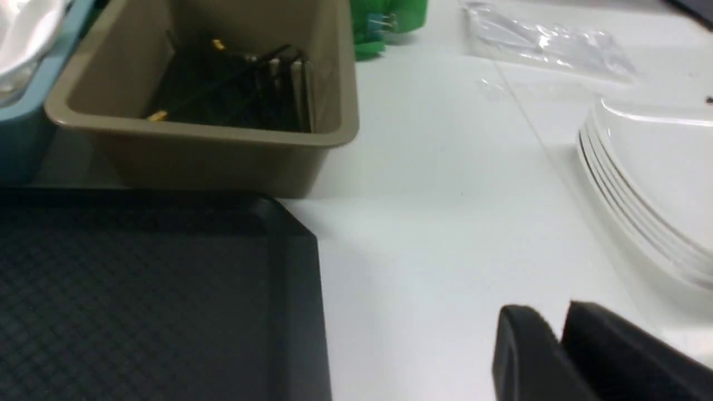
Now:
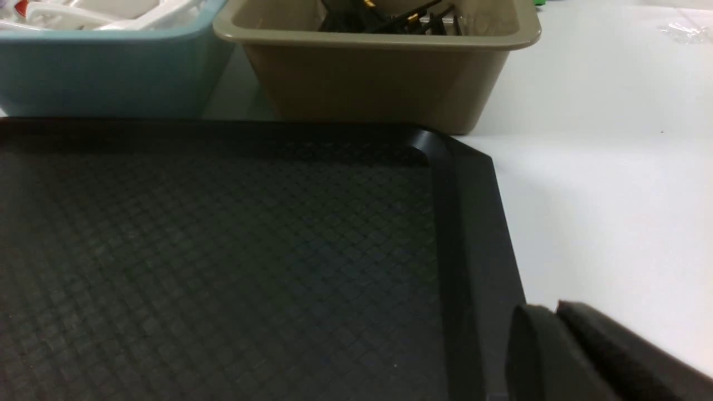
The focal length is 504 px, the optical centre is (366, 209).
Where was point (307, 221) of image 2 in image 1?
[148, 302]
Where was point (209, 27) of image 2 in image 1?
[41, 107]
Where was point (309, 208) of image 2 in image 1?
[150, 287]
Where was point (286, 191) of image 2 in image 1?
[127, 268]
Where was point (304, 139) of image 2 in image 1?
[147, 207]
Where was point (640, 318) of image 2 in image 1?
[424, 377]
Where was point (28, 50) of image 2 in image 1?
out of view
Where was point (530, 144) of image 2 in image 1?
[357, 208]
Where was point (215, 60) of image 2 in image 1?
[49, 121]
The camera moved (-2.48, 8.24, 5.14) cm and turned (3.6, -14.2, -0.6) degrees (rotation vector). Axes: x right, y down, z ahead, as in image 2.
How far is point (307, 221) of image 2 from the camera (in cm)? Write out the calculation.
In image 1: (148, 302)
Lens distortion: small
Without the rotation = (148, 302) rotated by (-3.6, 14.2, 0.6) degrees = (282, 326)
Parallax in y = 326 - 221 = 105 px
Pixels from centre = 326 - 209 = 117 px
Depth = (focal length * move down - pixels from centre * move ahead) / parallax = (504 * 8.24 - 117 * 5.14) / 105 = (4152.96 - 601.38) / 105 = 3551.58 / 105 = 33.8 cm
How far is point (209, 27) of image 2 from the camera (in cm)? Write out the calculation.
In image 1: (41, 107)
Lens distortion: small
Without the rotation = (41, 107) rotated by (-3.6, 14.2, 0.6) degrees = (199, 147)
Parallax in y = 147 - 27 = 120 px
Pixels from centre = 147 - 209 = -62 px
Depth = (focal length * move down - pixels from centre * move ahead) / parallax = (504 * 8.24 - (-62) * 5.14) / 120 = (4152.96 - (-318.68)) / 120 = 4471.64 / 120 = 37.3 cm
